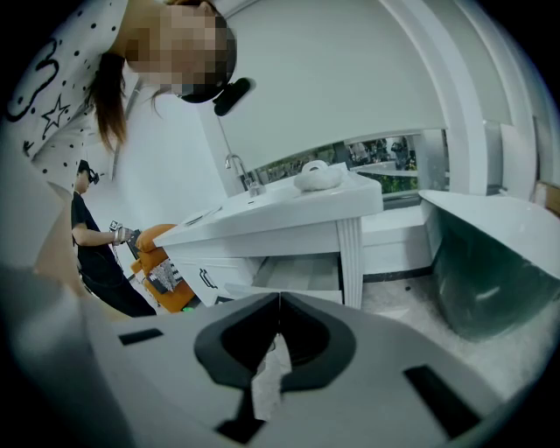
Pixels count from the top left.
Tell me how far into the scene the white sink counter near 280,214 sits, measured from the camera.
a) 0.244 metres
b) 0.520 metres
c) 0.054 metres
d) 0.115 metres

a

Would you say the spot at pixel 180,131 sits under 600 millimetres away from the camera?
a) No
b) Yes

a

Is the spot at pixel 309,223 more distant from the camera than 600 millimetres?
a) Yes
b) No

b

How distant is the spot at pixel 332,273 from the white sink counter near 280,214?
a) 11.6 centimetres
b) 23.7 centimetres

b

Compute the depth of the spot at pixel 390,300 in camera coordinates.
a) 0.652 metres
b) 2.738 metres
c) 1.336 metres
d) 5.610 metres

a

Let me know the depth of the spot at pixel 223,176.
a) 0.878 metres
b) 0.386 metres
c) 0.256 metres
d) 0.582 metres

a

